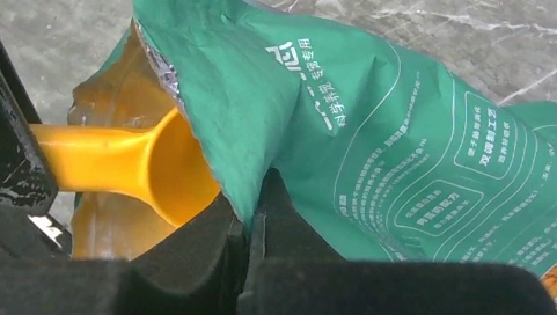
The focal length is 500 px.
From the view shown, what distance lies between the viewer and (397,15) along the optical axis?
414mm

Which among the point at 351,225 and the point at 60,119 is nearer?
the point at 351,225

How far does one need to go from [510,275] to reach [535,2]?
448 millimetres

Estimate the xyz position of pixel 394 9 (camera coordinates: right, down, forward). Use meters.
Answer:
(0.097, -0.124, 0.414)

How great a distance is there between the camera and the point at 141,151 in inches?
6.98

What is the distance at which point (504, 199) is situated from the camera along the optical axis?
0.198 m

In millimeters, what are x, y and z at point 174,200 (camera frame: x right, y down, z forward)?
(-38, 16, 186)

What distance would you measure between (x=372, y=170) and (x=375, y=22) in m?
0.269

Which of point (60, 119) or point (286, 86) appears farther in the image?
point (60, 119)

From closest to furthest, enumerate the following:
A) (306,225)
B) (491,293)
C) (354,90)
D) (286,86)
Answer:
(491,293), (306,225), (286,86), (354,90)

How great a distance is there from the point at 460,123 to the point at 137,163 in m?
0.119

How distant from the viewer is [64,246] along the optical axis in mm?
422

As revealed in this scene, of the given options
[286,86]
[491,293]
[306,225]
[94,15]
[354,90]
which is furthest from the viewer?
[94,15]

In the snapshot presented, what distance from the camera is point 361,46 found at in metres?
0.174

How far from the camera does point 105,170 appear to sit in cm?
17.8

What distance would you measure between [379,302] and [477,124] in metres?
0.174

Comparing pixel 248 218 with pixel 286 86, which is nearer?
pixel 248 218

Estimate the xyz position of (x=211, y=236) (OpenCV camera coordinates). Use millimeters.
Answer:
(-12, 14, 92)

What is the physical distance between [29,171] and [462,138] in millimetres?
153

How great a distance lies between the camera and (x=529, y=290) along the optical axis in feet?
0.110

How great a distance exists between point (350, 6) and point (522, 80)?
15.6cm

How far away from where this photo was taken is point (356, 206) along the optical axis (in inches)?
7.03

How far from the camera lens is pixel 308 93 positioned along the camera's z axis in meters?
0.156
